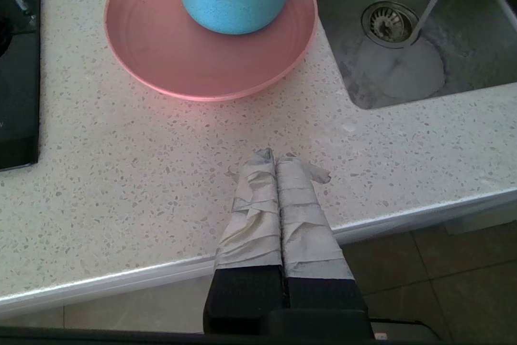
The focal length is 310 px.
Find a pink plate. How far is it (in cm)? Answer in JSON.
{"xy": [200, 65], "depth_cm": 29.0}
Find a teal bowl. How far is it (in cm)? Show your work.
Position in the image: (232, 17)
Edge pixels: (192, 17), (275, 17)
Size in pixels = 275 − 192 = 83 px
Real size ≈ 7.7 cm
Depth = focal length × real size / size in pixels = 310 × 7.7 / 83 = 28.8 cm
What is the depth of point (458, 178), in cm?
26.4
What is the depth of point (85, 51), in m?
0.30
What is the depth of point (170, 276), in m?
0.27
